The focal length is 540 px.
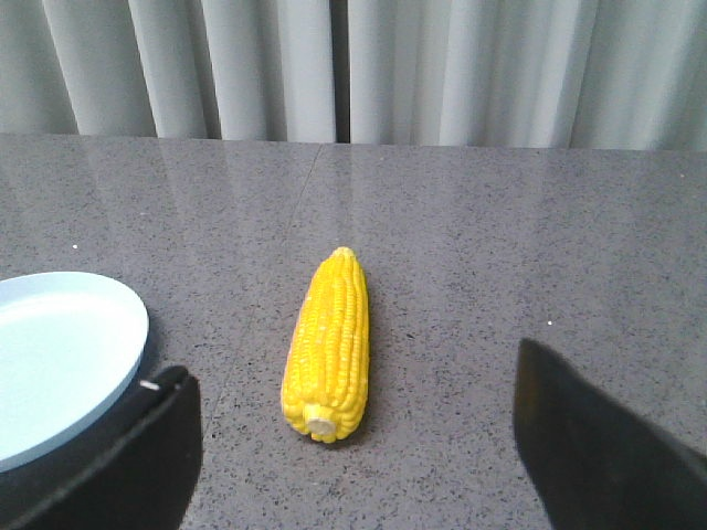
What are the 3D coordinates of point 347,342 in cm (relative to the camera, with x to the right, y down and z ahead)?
(-0.2, 5.6, 33.6)

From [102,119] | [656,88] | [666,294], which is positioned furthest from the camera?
[102,119]

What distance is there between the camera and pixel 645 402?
347mm

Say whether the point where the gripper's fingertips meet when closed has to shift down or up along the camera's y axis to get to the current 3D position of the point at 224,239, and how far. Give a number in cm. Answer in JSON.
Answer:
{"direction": "up", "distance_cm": 4.4}

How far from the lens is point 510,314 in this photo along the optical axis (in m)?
0.420

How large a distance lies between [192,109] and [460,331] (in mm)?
505

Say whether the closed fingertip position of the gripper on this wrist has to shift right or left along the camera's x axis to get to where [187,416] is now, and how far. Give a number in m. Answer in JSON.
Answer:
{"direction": "left", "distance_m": 0.035}

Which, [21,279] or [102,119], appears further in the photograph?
[102,119]

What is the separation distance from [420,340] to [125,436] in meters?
0.326

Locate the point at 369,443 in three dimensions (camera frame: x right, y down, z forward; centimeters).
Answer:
(1.2, 11.4, 32.7)

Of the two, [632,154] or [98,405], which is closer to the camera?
[98,405]

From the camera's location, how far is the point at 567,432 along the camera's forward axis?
0.093 meters

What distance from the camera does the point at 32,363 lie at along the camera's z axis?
384mm

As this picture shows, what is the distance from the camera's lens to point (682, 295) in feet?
1.423

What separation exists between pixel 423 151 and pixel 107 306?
410 mm

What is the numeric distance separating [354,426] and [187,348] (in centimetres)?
14.9

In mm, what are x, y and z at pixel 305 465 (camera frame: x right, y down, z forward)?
(-26, 123, 315)

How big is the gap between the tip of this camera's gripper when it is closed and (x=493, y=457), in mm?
232

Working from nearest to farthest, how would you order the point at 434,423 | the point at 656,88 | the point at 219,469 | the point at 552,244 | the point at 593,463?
the point at 593,463 < the point at 219,469 < the point at 434,423 < the point at 552,244 < the point at 656,88

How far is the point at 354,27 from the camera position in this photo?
64.1 cm

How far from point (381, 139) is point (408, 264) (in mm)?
291

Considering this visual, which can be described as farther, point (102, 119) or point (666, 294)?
point (102, 119)

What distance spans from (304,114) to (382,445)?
48.5 centimetres

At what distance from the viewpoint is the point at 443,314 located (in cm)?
42.1

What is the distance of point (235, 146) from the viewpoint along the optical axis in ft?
2.289

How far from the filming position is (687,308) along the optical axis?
1.377 feet

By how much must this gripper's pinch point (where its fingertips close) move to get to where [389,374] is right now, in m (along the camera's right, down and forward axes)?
(0.024, 0.052, 0.254)
